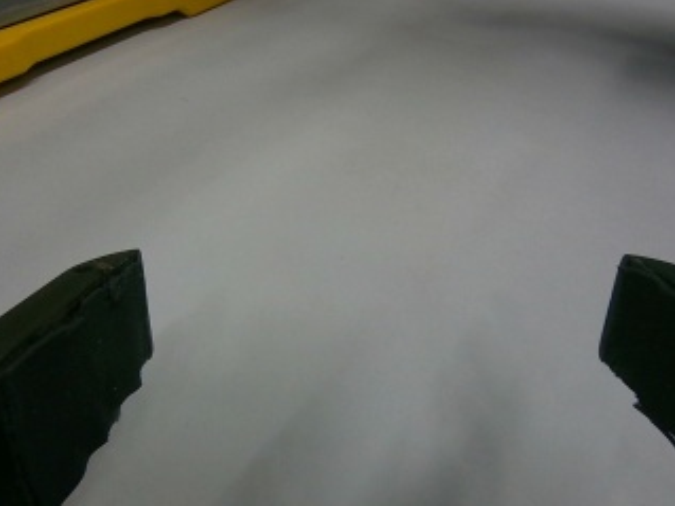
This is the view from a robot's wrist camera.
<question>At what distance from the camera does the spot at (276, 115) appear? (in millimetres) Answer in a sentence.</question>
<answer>The distance between the lens and the spot at (276, 115) is 238 mm.</answer>
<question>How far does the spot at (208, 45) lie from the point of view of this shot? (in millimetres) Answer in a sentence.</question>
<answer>The camera is separated from the spot at (208, 45) by 284 mm.</answer>
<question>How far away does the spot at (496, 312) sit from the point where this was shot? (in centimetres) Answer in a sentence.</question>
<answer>The distance from the camera to the spot at (496, 312) is 16.5 cm.</answer>
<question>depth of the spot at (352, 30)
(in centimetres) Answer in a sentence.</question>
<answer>The spot at (352, 30) appears at a camera distance of 31.4 cm.</answer>
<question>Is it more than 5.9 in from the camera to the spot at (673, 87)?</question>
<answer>yes</answer>
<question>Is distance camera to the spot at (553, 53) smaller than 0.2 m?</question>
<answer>no</answer>
